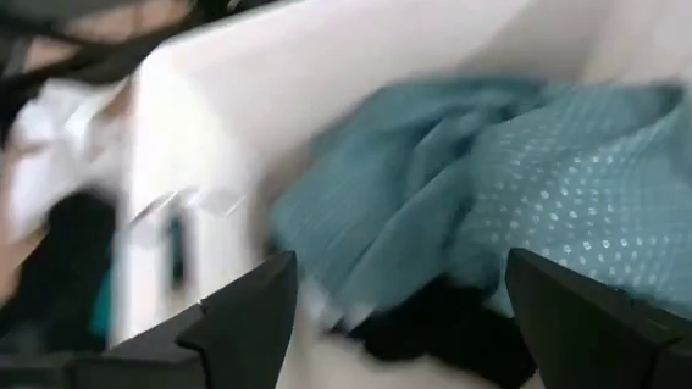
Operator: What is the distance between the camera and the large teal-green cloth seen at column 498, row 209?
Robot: roughly 235 mm
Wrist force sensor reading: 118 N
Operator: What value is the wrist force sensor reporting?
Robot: The wrist force sensor is reporting 118 N.
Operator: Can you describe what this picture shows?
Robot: A blurry close-up shows two dark gripper fingers over a whitish container holding a crumpled blue-green cloth with light dots and something black beneath it.
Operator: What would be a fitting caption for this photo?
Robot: A gripper reaches toward crumpled fabric in a pale bin.
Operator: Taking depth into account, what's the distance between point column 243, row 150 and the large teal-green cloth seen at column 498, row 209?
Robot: roughly 211 mm
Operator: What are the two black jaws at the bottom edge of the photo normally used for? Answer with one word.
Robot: Gripping
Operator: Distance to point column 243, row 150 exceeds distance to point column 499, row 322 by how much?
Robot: roughly 66 mm
